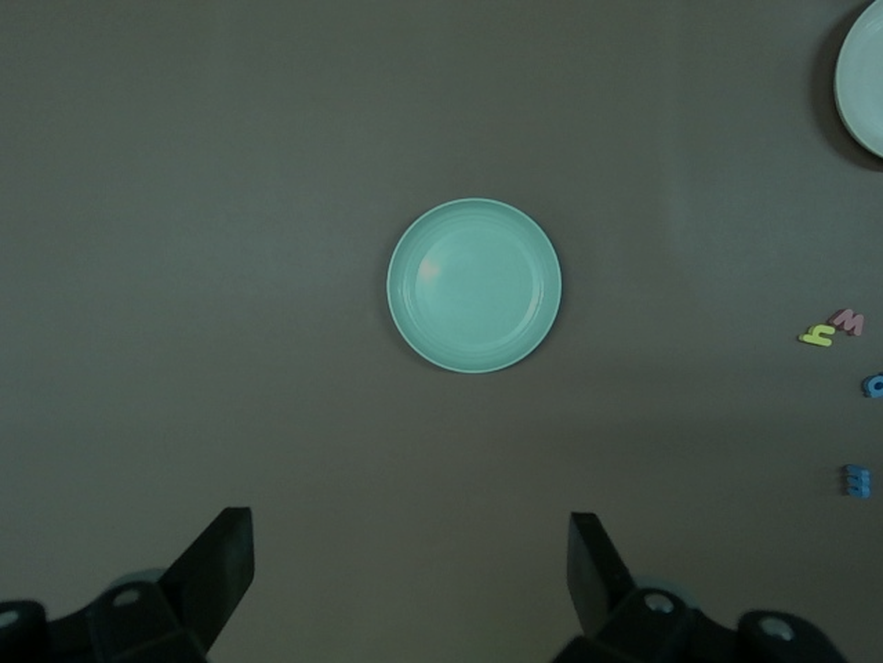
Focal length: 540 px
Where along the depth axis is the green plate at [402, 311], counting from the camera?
62.6 centimetres.
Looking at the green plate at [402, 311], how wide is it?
20.1 centimetres.
